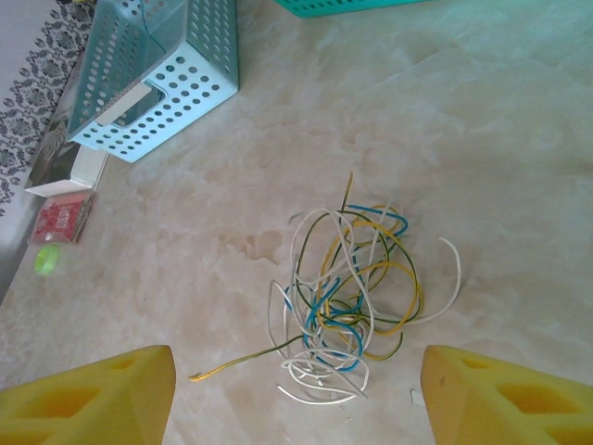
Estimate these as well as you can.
The planar move that aligns the end effector with the light blue basket at [159, 69] is 128 millimetres left and 58 millimetres up.
